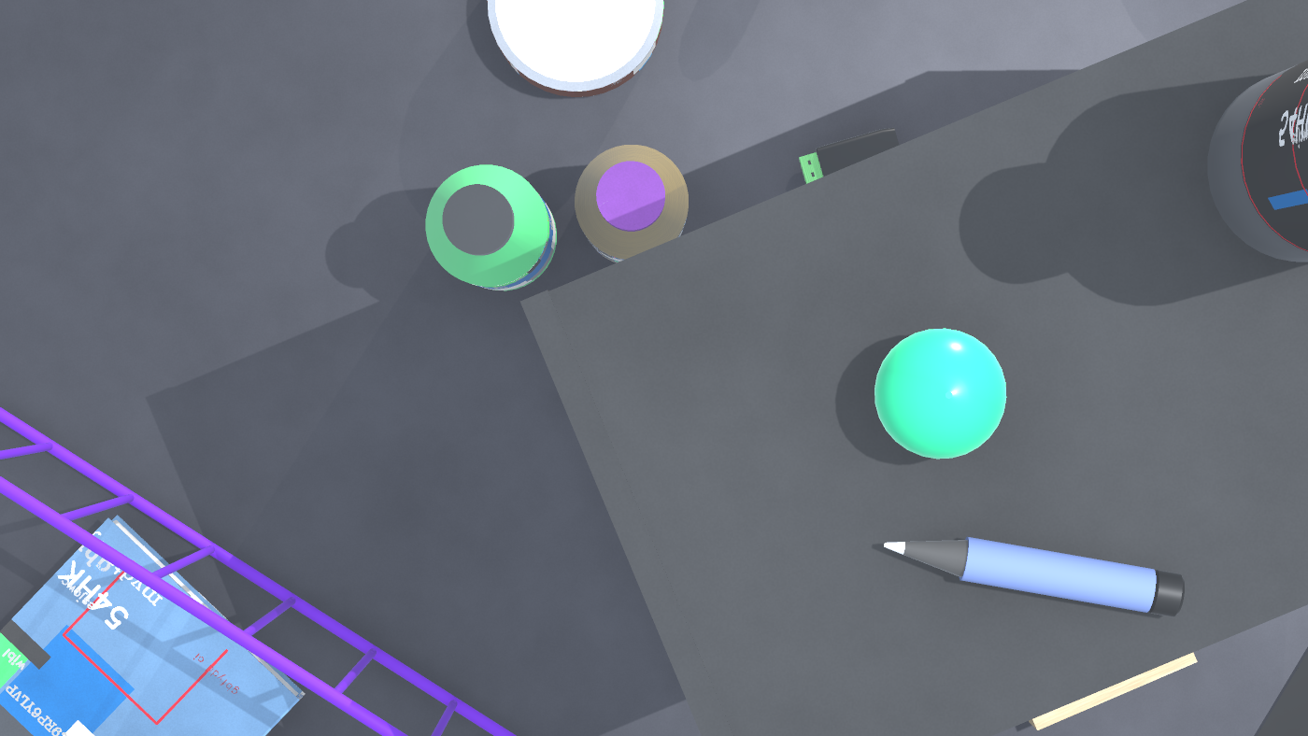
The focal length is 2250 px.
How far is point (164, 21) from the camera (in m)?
1.115
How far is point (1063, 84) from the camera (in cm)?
70.4
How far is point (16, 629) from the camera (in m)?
1.099
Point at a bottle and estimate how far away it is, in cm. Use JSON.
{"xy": [490, 228], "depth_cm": 95.7}
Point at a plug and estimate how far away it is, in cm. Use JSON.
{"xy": [846, 153], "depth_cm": 110.6}
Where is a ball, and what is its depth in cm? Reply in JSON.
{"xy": [940, 393], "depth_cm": 66.5}
